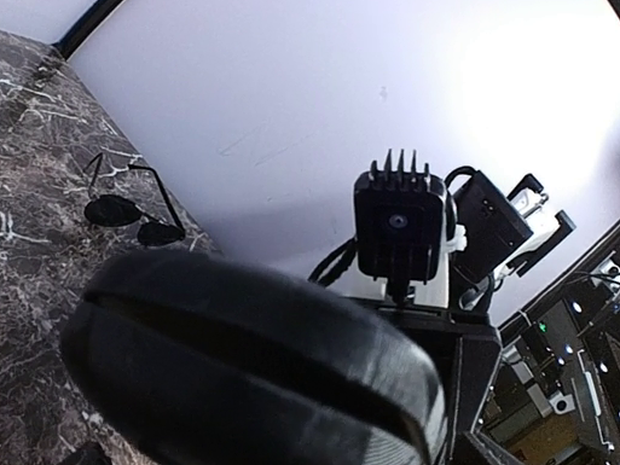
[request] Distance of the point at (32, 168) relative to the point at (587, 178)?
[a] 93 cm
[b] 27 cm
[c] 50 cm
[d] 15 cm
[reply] a
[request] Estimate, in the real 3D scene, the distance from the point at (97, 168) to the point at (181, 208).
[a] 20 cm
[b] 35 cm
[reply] a
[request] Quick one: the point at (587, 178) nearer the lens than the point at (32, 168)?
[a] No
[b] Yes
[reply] a
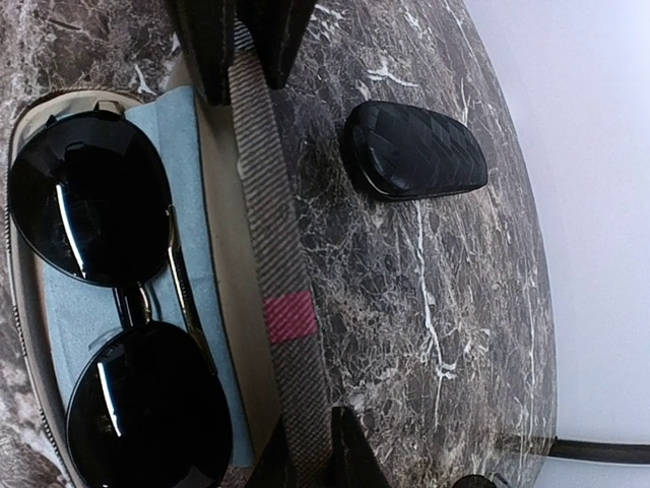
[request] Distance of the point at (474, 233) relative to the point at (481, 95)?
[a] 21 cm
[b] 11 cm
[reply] a
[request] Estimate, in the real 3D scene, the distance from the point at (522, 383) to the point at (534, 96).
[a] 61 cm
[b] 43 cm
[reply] b
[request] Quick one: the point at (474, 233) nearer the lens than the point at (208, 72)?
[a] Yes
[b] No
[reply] b
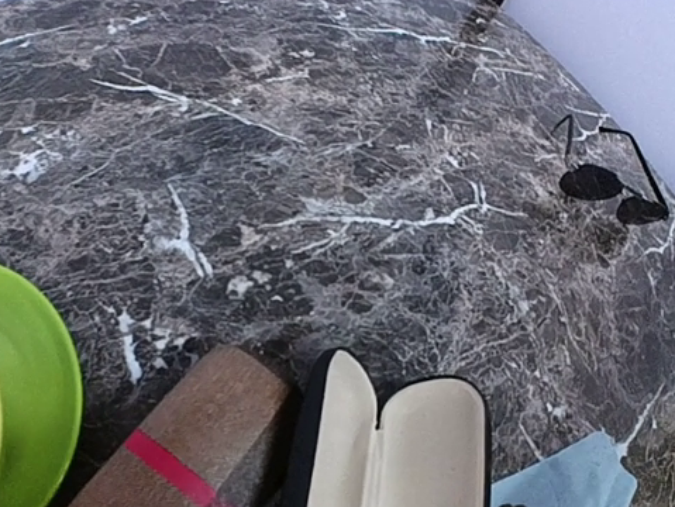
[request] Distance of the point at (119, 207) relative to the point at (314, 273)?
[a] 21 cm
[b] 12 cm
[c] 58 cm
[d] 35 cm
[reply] b
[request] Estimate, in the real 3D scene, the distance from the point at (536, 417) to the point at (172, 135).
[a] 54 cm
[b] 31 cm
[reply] b
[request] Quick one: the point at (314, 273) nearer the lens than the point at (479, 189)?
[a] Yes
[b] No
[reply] a
